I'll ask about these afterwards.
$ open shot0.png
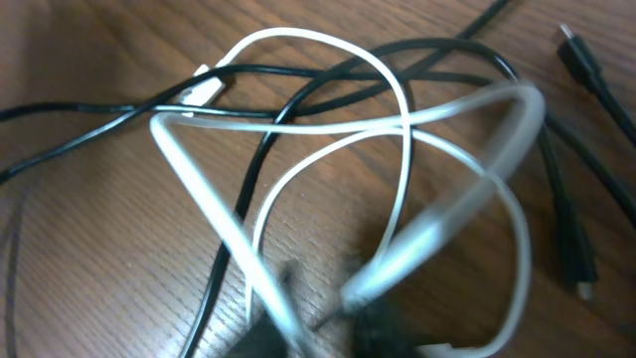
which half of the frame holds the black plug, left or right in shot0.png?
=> right
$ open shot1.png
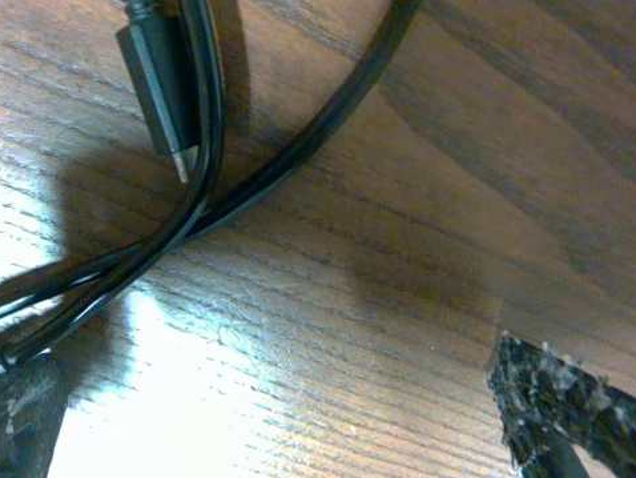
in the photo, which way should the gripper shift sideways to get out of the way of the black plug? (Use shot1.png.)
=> right
